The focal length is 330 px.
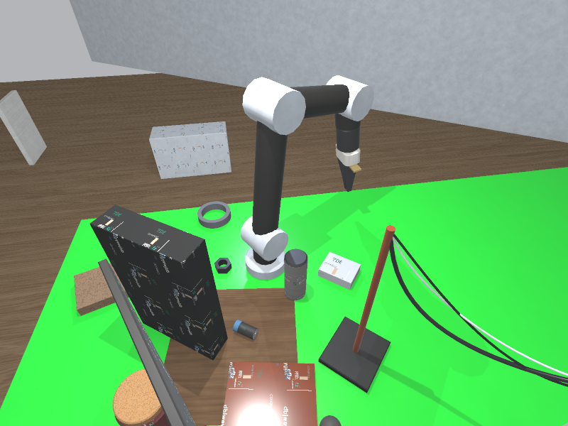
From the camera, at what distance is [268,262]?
0.84m

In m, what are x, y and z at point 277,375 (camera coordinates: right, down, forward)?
(-0.012, 0.327, 0.665)

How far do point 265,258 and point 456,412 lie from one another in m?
0.49

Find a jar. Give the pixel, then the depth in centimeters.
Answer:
[138, 402], 50.9 centimeters

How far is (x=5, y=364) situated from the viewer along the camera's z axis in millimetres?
1579

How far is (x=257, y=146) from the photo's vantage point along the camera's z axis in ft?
2.18

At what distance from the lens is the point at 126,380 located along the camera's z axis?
0.53 metres

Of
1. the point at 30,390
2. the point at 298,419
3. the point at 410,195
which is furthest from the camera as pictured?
the point at 410,195

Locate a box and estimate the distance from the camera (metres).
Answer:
(339, 270), 0.843 metres

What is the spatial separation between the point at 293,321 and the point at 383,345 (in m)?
0.20

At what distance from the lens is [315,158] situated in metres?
2.93

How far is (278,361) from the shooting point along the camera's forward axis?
2.288 feet

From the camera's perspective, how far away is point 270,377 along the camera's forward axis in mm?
663

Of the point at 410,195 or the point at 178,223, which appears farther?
the point at 410,195

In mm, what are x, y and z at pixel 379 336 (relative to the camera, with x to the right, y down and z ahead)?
(208, 269, 724)

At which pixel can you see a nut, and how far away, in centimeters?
(224, 268), 85.9 centimeters

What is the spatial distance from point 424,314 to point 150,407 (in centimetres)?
44.3

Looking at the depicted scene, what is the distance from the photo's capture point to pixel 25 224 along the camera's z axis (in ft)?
7.59

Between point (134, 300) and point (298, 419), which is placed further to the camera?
point (134, 300)

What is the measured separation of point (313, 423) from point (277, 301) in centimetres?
27.4
